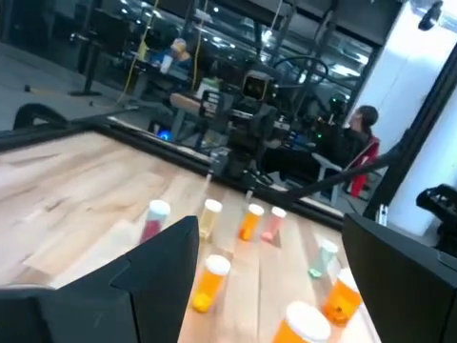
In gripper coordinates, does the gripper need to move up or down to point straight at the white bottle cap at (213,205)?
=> down
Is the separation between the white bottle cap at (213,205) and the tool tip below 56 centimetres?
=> yes
